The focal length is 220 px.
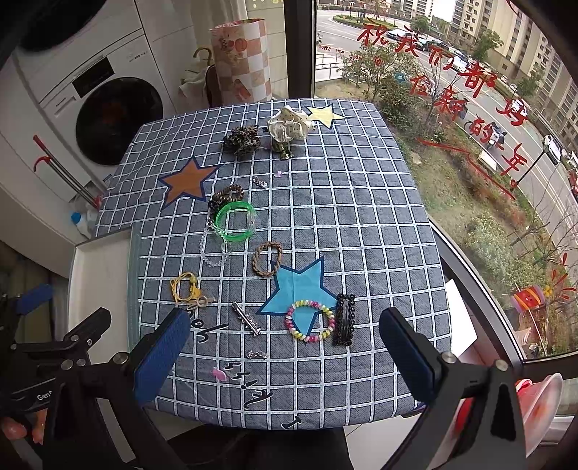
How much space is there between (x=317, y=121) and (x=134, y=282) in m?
0.565

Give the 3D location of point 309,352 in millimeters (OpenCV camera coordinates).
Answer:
(30, 173, 298)

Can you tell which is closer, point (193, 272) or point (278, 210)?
point (193, 272)

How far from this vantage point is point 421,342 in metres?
0.074

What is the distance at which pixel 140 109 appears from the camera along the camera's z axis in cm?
82.9

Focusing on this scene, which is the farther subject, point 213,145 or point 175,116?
point 175,116

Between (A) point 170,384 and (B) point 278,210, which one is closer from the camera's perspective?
(A) point 170,384

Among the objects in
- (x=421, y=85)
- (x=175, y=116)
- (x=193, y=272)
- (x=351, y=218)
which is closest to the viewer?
(x=193, y=272)

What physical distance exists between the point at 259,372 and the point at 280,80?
3.927 feet

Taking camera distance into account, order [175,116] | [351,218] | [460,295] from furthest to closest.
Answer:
[460,295] → [175,116] → [351,218]

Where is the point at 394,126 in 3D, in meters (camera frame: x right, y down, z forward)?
(0.390, -0.407, 0.696)

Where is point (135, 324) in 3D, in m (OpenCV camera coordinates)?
(-0.271, 0.155, 0.305)

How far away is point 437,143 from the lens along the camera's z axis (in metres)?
0.590

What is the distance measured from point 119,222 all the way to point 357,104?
0.733m

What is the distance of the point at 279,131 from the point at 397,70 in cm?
49.0

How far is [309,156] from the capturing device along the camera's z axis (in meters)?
0.474

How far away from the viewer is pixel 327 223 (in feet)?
1.298

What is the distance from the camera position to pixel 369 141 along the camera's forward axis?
19.65 inches

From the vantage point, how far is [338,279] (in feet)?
1.144

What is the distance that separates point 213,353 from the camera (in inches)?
11.71

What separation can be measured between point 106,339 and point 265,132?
1.950ft

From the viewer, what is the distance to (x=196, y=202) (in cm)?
42.7

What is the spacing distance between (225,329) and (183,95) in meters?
1.005
